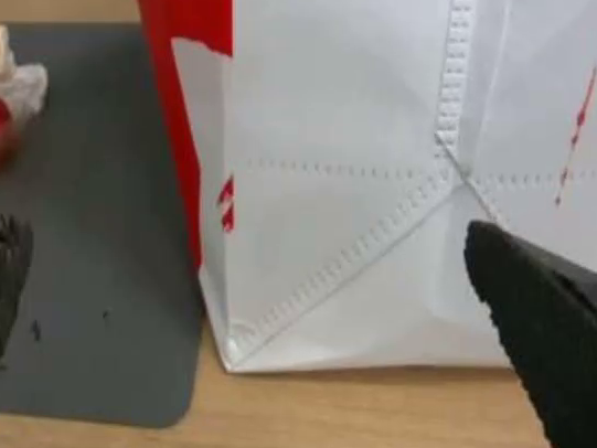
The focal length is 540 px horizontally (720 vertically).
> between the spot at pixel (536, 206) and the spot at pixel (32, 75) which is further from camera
spot at pixel (32, 75)
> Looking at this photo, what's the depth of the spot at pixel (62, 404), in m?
0.272
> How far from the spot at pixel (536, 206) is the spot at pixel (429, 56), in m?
0.076
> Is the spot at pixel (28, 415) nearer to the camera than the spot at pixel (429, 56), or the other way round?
spot at pixel (429, 56)
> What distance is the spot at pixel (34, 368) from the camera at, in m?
0.283
